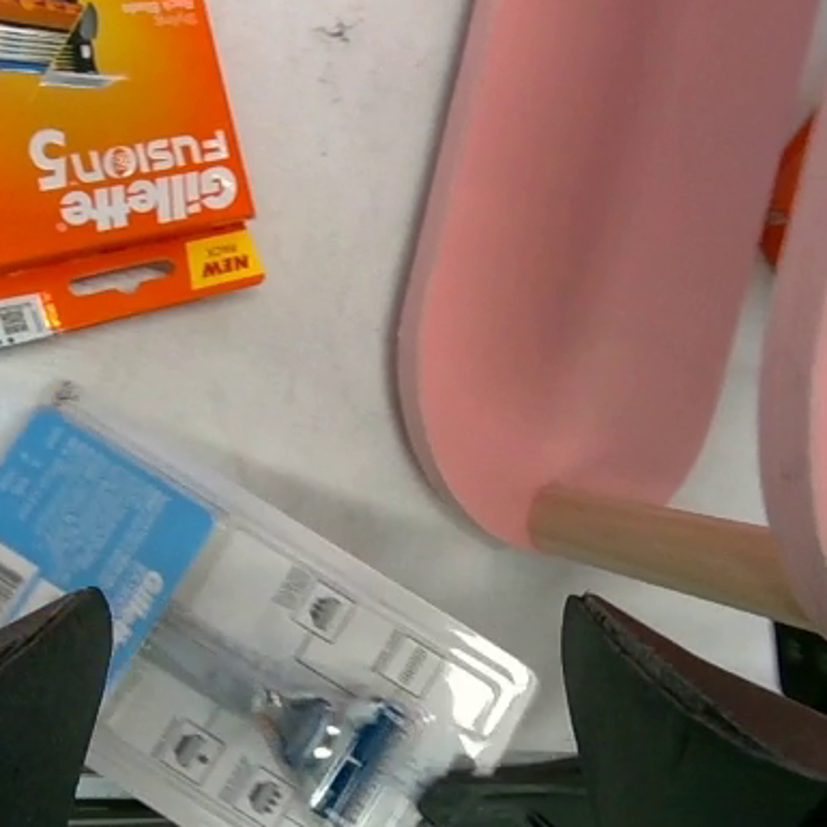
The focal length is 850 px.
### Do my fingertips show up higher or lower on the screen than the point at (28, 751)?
Higher

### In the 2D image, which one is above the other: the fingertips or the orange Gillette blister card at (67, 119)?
The orange Gillette blister card at (67, 119)

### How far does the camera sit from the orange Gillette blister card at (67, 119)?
25.9cm

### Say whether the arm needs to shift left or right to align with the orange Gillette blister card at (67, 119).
Left

